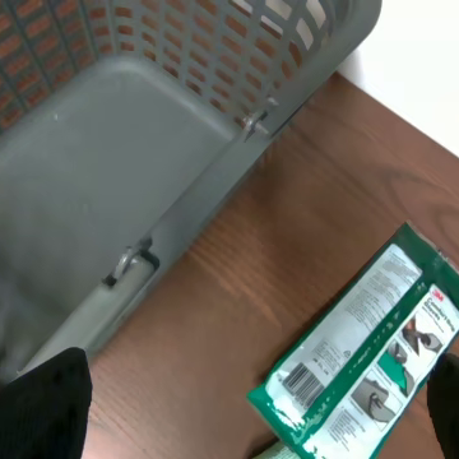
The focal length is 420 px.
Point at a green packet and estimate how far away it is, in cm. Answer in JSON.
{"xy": [335, 393], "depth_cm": 42.5}
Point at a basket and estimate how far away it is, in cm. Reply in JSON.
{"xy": [70, 120], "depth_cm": 48.7}
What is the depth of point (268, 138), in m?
0.228
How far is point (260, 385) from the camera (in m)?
0.412
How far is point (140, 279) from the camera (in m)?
0.189
